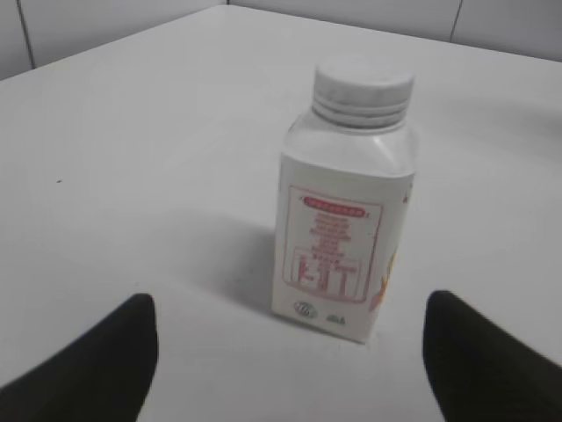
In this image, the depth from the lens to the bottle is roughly 16.8 cm.
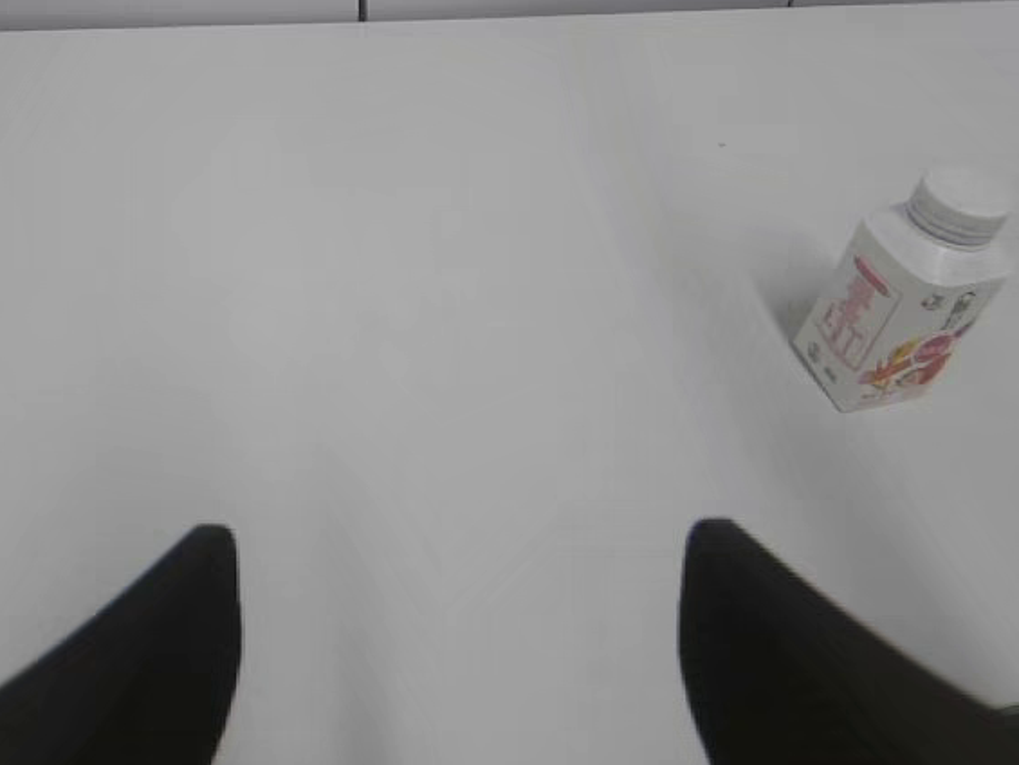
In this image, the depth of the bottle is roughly 41.0 cm.
